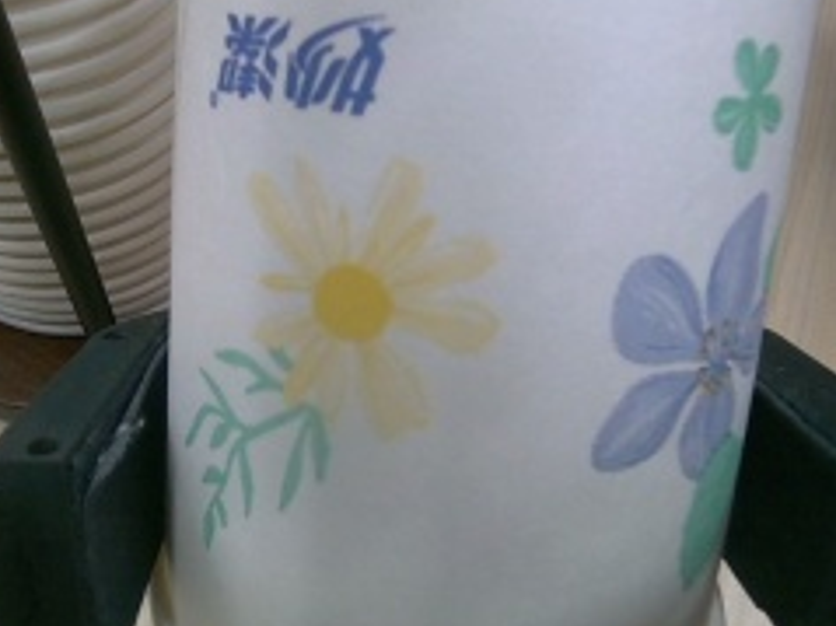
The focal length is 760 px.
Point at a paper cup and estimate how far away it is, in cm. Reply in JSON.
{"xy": [494, 75], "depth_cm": 4.8}
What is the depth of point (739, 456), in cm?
6.6
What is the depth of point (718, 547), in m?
0.07
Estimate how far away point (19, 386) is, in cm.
16.4
